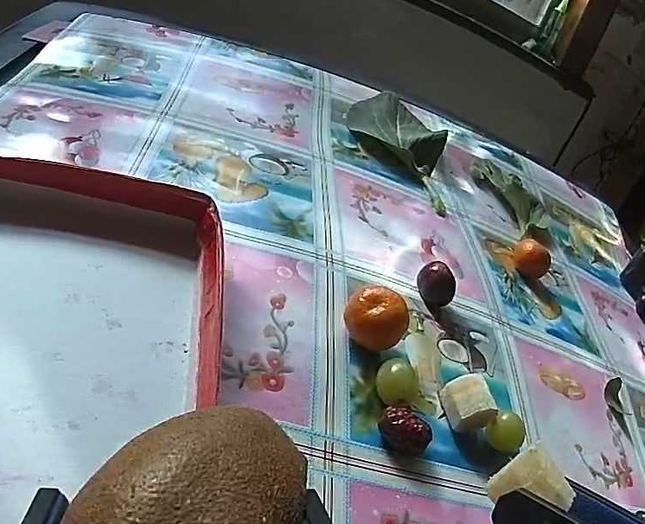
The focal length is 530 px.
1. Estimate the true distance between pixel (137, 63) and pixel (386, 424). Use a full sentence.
The distance separating pixel (137, 63) and pixel (386, 424) is roughly 44 cm.
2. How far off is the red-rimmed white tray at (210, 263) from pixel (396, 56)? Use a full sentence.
Pixel (396, 56) and the red-rimmed white tray at (210, 263) sit about 121 cm from each other.
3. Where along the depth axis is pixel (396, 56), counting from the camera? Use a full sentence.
From where the picture was taken, pixel (396, 56) is about 133 cm away.
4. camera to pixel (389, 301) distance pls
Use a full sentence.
Pixel (389, 301) is at a depth of 30 cm.
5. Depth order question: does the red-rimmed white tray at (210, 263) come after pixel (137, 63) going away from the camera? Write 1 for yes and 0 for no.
0
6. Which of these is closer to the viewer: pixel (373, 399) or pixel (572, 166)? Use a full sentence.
Measured from the camera, the closer of pixel (373, 399) and pixel (572, 166) is pixel (373, 399).
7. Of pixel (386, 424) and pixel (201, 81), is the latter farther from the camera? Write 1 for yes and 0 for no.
1
